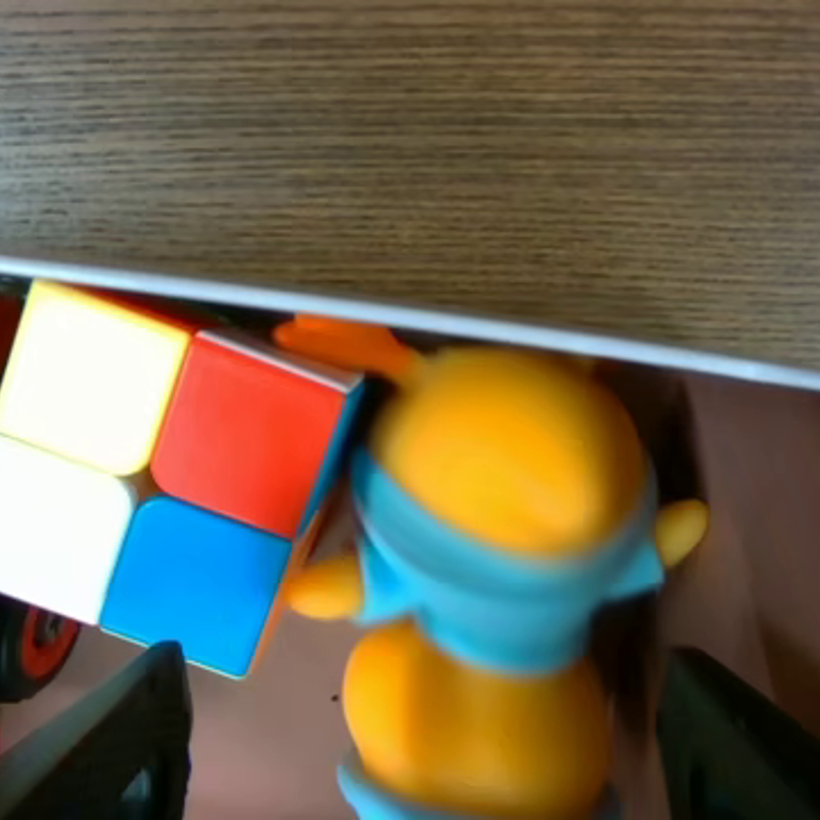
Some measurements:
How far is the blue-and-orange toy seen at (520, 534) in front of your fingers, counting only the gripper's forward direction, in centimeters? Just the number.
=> 2.1
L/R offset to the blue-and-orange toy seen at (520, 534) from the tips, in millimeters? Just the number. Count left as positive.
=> -13
